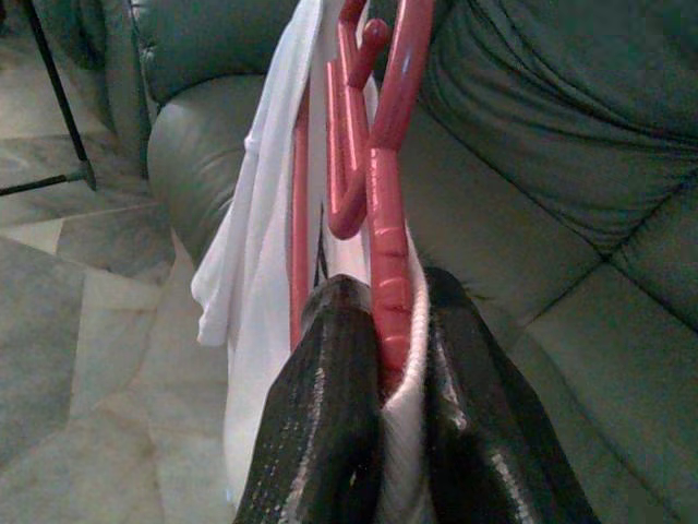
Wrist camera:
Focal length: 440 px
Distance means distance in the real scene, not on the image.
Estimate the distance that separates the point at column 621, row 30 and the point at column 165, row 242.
96.8 centimetres.
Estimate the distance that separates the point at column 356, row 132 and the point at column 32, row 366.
93.0 centimetres.
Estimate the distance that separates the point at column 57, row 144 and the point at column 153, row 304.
53.7 centimetres.
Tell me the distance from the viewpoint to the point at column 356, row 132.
10.6 centimetres.
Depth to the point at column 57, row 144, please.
111.2 centimetres.
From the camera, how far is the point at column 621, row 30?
66.2 centimetres.
